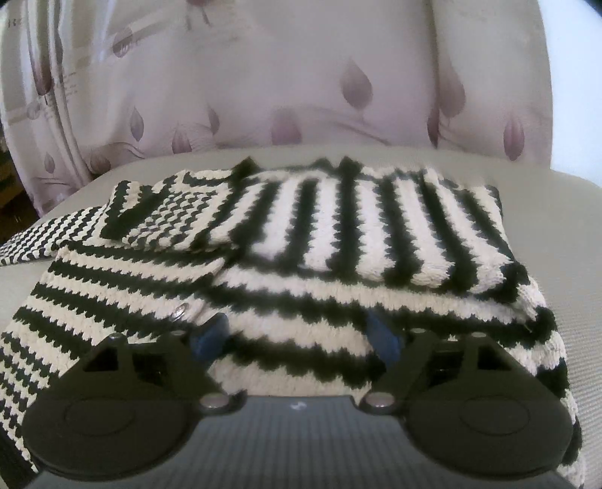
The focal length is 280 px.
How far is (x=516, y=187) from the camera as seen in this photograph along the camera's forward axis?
0.938ft

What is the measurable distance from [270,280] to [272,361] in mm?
64

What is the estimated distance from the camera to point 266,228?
0.783 ft

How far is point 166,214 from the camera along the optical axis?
287 millimetres

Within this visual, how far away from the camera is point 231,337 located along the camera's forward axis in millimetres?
145

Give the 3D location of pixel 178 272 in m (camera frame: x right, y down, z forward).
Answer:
(-0.094, 0.016, 0.198)

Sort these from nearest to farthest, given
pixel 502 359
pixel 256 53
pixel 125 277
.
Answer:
pixel 502 359, pixel 125 277, pixel 256 53

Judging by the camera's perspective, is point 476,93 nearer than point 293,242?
No

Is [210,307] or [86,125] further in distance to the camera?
[86,125]

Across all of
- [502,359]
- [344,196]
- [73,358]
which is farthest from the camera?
[344,196]

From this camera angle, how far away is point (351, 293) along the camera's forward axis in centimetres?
16.5

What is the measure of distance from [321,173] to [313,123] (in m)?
0.197

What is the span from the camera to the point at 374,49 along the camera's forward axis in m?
0.351

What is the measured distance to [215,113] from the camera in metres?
0.476

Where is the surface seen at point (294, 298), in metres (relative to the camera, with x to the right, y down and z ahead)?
(-0.004, 0.028, 0.167)

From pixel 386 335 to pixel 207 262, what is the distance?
148 mm

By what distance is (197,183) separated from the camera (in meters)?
0.353

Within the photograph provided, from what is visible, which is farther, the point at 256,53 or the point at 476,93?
the point at 256,53

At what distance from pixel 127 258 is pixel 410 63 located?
47.6 cm

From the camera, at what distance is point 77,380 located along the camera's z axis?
50mm

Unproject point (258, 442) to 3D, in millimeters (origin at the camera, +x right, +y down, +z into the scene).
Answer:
(-8, 36, 44)

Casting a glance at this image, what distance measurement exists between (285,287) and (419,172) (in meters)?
0.223

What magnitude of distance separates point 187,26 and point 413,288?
58.4cm
